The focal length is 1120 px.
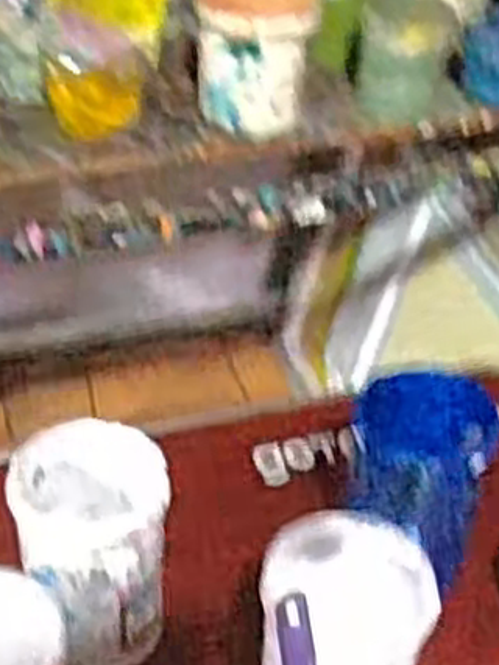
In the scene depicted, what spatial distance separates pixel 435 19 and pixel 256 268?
0.769 metres

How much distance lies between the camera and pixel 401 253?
1.522m

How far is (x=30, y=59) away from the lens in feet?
3.747

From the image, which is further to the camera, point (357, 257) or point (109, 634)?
point (357, 257)

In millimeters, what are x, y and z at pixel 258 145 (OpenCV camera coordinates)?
(8, -190, 1174)

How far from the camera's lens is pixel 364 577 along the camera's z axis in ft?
2.126

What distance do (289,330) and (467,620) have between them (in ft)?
3.240

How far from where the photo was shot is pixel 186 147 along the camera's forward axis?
115.6cm

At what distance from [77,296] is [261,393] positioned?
358 mm

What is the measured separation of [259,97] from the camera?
3.741 feet

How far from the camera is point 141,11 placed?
1089mm

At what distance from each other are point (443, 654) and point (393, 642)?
0.199 metres

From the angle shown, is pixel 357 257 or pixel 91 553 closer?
pixel 91 553

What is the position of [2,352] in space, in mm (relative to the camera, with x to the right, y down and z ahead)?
(-398, 34, 1798)

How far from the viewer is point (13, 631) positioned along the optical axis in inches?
22.40

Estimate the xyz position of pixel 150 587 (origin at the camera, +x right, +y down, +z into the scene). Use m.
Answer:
(-0.063, 0.163, 0.701)

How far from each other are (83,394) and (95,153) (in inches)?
25.80

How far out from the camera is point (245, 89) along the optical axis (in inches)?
44.99

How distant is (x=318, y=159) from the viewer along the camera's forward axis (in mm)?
1194

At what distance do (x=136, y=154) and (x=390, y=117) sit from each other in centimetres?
27.1
